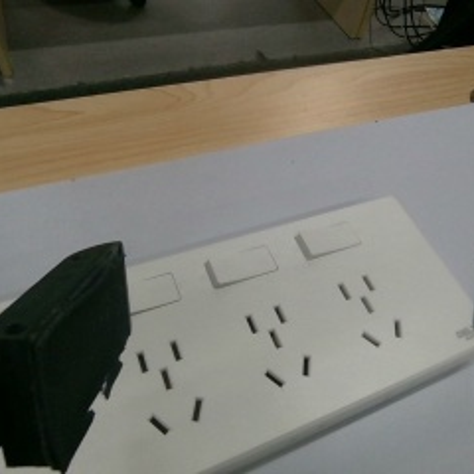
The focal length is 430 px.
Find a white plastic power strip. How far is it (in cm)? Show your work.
Location: (299, 320)
Endpoints: (116, 386), (462, 290)
Size in the image = sqrt((462 - 116)^2 + (386 - 290)^2) = 359 px
Actual size: about 15.3 cm
Distance from the camera = focal length * actual size / size in the image = 430 * 15.3 / 359 = 18.3 cm
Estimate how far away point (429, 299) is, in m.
0.19
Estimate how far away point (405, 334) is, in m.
0.18
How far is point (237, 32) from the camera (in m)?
1.59
